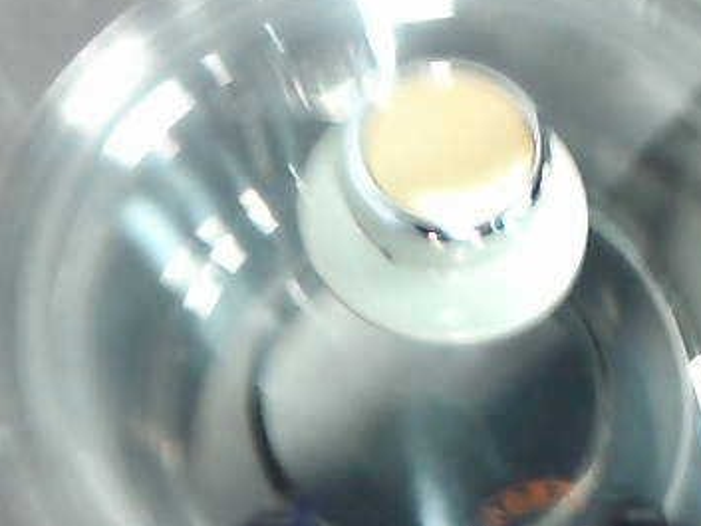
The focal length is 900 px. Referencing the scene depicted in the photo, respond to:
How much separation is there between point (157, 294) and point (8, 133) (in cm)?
20.4

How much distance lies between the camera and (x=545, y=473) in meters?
0.32

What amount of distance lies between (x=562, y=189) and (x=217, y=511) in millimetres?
158

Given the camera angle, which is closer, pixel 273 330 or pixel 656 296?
pixel 656 296

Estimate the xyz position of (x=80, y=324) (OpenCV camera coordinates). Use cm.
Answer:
(-7.6, 1.8, 26.6)

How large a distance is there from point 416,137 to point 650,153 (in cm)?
12.0

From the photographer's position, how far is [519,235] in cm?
19.7

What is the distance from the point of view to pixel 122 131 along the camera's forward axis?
0.29 meters

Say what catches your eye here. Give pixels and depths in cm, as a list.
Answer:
- lid (443, 197): 19.7 cm

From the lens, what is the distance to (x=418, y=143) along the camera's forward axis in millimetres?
204

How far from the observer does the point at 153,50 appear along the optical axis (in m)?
0.29

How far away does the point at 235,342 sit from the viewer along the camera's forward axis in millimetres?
325

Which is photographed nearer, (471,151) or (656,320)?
(471,151)

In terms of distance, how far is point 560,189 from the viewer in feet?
0.68

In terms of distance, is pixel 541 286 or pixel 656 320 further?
pixel 656 320

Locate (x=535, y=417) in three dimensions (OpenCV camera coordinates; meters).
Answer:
(0.069, 0.058, 0.332)

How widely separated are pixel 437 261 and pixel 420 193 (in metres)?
0.01

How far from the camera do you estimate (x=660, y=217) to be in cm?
29.6
